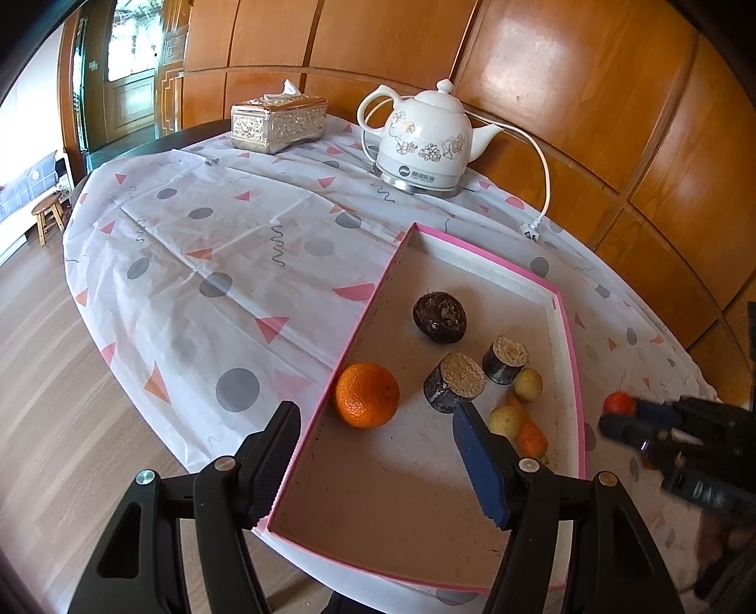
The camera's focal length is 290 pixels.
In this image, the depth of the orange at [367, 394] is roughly 14.9 cm.
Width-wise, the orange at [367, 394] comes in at 3.5 cm.
